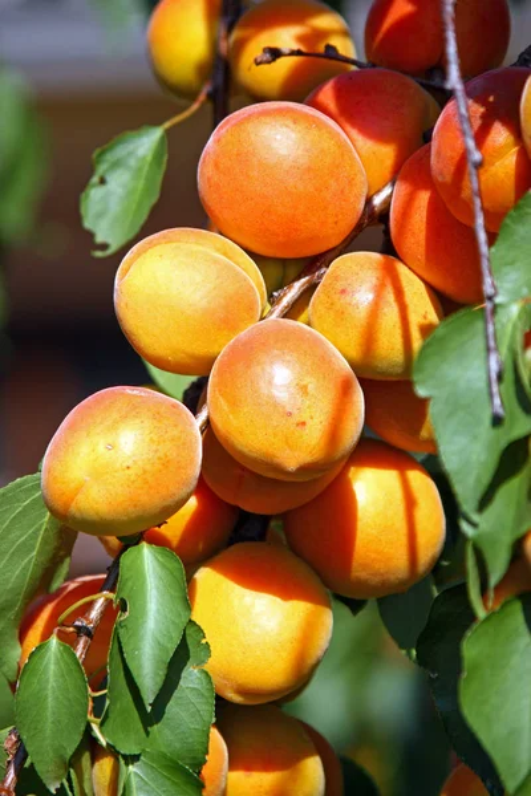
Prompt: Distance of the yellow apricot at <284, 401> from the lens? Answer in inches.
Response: 17.9

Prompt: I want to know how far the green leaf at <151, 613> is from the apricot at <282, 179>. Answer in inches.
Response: 5.2

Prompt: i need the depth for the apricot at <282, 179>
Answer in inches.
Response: 19.1

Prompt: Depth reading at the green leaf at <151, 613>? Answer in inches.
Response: 17.6

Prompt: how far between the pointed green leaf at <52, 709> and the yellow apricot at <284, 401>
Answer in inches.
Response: 4.1

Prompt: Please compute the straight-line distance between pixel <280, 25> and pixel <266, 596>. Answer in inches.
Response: 8.4

